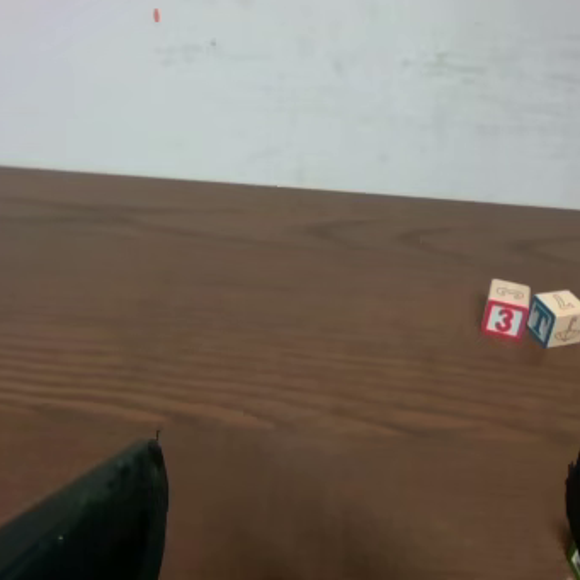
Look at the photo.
### hmm, the end whitish-topped wooden letter cube near (x=511, y=296)... left of my hand or right?
Right

### find the forward offset of the block near (x=560, y=313) from the fingertips along the gripper's axis
265 mm

### Depth of the end whitish-topped wooden letter cube near (x=511, y=296) from the viewer?
397 mm

### left or right of the jaws: the block near (x=560, y=313)
Right

